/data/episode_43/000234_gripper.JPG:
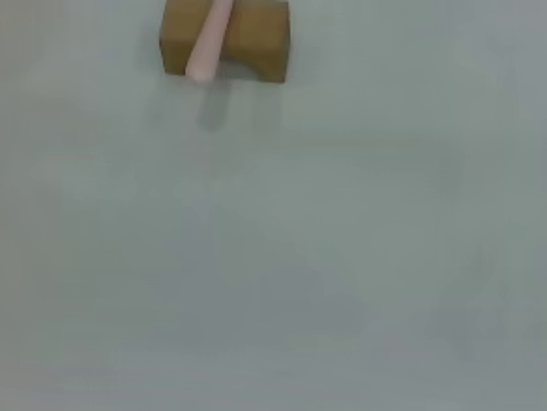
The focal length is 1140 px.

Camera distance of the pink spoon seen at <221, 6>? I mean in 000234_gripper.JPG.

545 millimeters

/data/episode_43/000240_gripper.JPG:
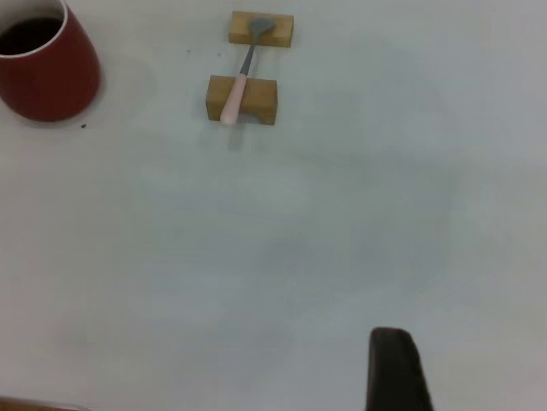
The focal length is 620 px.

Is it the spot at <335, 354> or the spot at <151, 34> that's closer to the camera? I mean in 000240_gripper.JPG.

the spot at <335, 354>

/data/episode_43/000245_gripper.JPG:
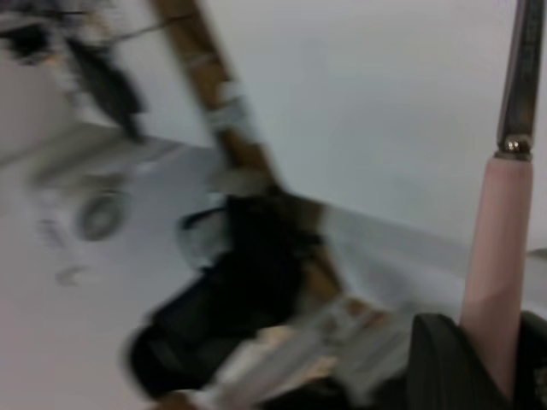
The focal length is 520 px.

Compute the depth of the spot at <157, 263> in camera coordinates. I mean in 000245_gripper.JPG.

2519 millimeters

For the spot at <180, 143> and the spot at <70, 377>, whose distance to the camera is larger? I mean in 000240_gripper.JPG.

the spot at <180, 143>

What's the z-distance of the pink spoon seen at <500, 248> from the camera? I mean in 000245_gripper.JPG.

109 millimeters

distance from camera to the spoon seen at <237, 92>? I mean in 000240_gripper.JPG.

536 millimeters

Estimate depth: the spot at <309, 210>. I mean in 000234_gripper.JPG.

535 millimeters

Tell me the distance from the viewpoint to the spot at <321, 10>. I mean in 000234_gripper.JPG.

592 millimeters

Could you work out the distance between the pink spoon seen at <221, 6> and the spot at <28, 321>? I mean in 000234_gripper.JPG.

173 millimeters

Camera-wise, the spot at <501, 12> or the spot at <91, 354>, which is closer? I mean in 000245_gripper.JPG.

the spot at <501, 12>

